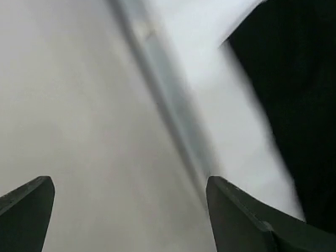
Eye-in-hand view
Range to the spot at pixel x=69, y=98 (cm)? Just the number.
26.5
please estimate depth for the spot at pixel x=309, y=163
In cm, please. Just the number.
28.0
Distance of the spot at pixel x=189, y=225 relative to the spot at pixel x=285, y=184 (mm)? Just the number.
115
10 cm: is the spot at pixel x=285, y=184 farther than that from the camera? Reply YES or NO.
YES.
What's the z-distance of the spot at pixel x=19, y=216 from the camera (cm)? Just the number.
10.6
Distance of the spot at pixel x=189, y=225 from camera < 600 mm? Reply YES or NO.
YES.
